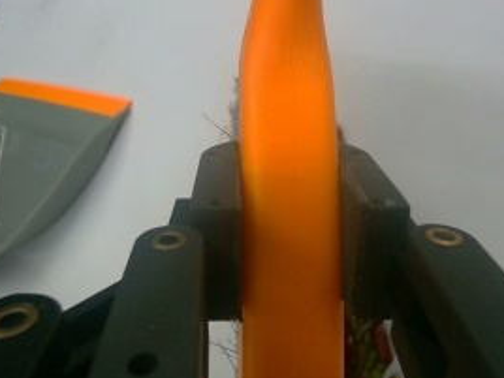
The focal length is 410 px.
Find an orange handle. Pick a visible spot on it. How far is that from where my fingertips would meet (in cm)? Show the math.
Where the fingertips would meet: pixel (283, 211), depth ≈ 11.2 cm
Orange handle: pixel (292, 333), depth ≈ 8.3 cm
Forward = object depth − fingertip depth = 8.3 − 11.2 = -2.9 cm
Right of the fingertips ≈ -0.1 cm
Down from the fingertips ≈ 2.3 cm
Distance = √(forward² + right² + down²) = √((-2.9)² + (-0.1)² + 2.3²) = 3.7 cm
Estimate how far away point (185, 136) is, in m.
0.246
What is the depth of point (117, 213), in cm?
25.3
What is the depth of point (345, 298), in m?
0.085
